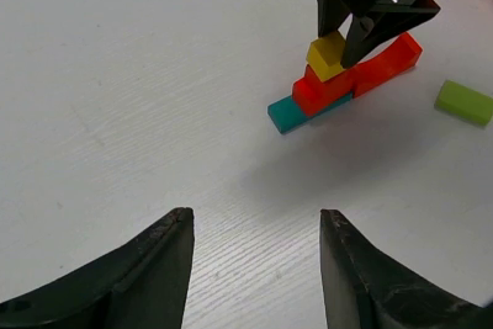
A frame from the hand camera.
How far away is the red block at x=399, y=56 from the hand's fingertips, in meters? About 0.347 meters from the red block at x=399, y=56.
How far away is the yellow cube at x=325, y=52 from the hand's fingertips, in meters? About 0.250 meters from the yellow cube at x=325, y=52.
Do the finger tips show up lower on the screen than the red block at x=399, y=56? Yes.
